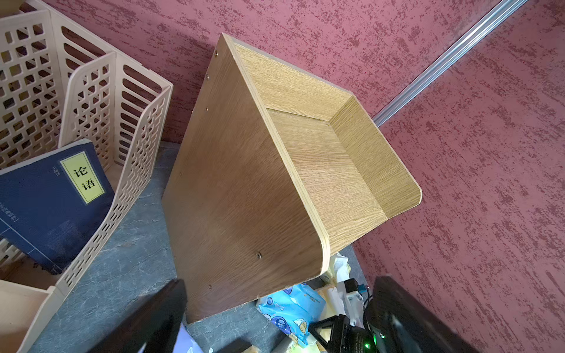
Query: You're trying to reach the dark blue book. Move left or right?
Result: That's left.
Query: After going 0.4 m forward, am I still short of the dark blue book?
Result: no
